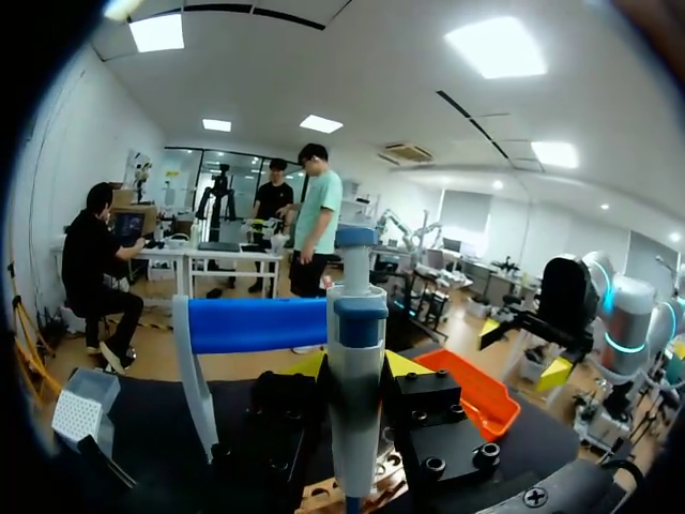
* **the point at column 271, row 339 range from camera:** 1ft.
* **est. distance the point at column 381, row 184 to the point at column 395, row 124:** 8ft.
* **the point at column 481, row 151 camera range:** 9ft.
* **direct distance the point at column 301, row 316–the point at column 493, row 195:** 19ft.
